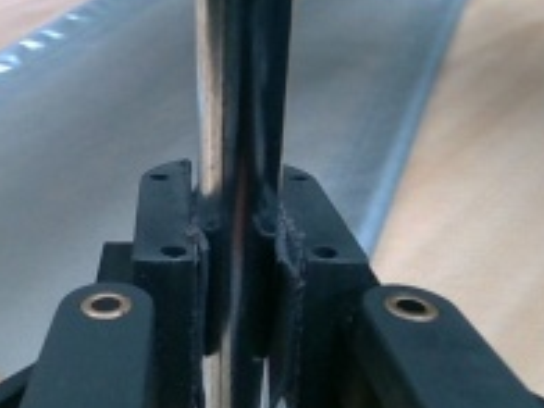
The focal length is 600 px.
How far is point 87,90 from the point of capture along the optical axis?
0.355m

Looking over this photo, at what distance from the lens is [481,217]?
0.909 ft

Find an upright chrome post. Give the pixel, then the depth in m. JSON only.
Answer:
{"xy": [248, 54], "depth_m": 0.074}

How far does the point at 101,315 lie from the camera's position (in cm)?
6.9

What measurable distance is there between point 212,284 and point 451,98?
0.305 meters

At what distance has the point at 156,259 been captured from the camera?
0.078 metres

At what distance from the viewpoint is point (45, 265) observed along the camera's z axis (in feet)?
0.772

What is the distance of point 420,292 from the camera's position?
0.259ft

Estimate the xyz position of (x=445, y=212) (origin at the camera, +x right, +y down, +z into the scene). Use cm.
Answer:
(7.3, 0.3, 27.9)

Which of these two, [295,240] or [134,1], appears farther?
[134,1]

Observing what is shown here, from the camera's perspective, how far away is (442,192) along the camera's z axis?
0.290 m

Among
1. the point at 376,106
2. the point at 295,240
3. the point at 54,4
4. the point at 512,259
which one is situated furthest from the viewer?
the point at 54,4

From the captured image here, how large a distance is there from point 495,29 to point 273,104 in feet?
1.362

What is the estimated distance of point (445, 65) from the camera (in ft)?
1.303

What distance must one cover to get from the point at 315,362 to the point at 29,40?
1.318 ft

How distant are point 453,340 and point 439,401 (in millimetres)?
11

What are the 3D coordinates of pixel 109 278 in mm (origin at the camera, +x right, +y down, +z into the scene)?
(-23, 11, 84)
